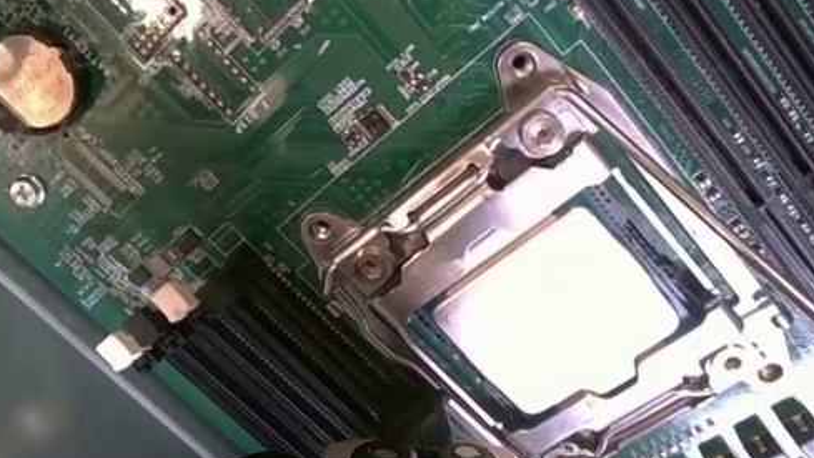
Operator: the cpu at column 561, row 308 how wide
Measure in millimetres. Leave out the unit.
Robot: 41
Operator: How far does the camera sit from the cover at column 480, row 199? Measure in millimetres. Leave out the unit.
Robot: 135
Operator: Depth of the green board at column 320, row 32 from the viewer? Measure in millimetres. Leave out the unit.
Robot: 132
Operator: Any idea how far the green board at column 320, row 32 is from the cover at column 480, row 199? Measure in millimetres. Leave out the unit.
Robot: 47
